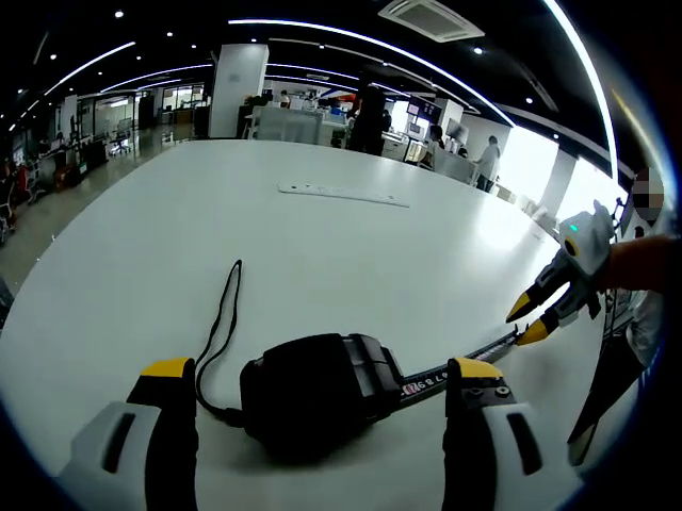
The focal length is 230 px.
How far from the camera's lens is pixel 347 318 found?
0.208m

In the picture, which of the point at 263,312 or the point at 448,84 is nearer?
the point at 263,312

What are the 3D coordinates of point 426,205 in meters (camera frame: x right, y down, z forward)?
(0.251, -0.144, 0.545)

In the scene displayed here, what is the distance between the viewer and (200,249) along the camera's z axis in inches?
9.32

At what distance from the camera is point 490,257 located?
0.400 m

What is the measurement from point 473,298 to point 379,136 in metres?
2.864

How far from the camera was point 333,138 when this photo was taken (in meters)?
2.837

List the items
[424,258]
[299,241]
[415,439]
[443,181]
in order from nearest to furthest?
1. [415,439]
2. [299,241]
3. [424,258]
4. [443,181]

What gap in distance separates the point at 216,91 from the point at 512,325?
582.5 centimetres

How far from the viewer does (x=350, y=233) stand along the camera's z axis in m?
0.335

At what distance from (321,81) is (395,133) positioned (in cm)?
359.5

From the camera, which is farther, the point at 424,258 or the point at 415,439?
the point at 424,258

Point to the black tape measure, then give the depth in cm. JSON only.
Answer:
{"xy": [310, 404], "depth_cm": 7.4}

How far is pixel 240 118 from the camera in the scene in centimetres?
400.4

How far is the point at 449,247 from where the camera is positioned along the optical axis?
377 millimetres

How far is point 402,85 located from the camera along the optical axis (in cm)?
506.6

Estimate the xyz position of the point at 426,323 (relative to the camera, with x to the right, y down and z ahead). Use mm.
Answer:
(103, 68, 222)

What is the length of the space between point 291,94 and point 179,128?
3147mm
